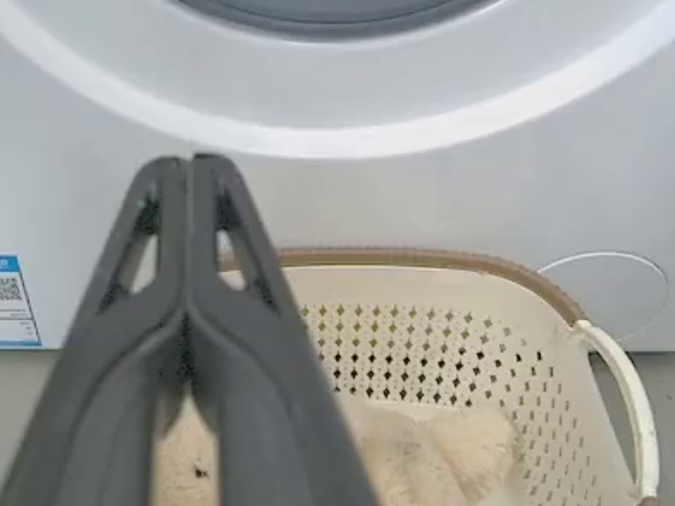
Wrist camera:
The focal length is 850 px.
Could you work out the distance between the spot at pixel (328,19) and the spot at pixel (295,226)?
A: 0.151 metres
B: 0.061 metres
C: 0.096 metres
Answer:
A
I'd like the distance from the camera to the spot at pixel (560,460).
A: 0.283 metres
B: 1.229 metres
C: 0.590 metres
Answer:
C
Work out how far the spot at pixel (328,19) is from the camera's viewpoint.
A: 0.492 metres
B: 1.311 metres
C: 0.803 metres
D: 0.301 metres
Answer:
A
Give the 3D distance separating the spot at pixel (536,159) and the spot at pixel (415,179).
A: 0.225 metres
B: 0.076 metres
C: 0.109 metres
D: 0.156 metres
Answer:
B
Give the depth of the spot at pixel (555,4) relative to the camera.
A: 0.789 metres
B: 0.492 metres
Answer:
B
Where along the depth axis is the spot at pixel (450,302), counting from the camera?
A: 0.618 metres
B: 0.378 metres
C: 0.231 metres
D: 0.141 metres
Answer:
A
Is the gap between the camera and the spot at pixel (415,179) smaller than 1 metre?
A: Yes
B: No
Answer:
A
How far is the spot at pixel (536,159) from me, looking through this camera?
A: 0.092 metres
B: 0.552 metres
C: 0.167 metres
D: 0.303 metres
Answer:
B
